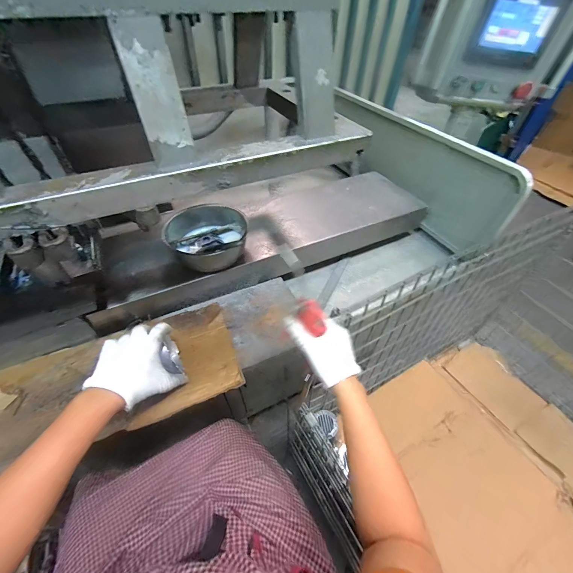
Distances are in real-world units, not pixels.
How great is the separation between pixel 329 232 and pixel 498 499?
2.982 ft

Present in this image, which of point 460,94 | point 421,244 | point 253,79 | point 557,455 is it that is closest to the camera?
point 253,79

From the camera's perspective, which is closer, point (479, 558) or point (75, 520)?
point (75, 520)

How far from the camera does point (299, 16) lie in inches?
15.00

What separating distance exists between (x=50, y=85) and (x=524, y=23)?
999mm

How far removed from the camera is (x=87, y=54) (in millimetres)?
526

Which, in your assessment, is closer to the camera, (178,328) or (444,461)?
(178,328)

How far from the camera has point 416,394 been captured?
1056 millimetres

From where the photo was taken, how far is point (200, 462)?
57.8 cm

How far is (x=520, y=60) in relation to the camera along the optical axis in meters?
0.69

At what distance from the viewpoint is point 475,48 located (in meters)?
0.68

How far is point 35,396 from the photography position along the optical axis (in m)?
0.50

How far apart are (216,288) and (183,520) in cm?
44.1

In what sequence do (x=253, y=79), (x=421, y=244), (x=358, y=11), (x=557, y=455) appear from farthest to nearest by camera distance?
(x=557, y=455)
(x=421, y=244)
(x=253, y=79)
(x=358, y=11)

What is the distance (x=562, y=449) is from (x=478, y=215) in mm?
998

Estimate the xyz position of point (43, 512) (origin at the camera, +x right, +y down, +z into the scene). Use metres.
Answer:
(-0.269, 0.250, 0.312)

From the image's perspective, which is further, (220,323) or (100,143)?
(100,143)

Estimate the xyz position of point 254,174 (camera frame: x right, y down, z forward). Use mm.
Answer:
(-51, -179, 450)

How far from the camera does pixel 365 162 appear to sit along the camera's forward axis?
107.1 cm

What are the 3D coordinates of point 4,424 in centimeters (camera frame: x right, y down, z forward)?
(-47.2, 23.2, 47.2)

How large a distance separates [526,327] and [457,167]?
882mm

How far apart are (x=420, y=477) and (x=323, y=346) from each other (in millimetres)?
865

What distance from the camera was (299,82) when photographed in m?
0.42
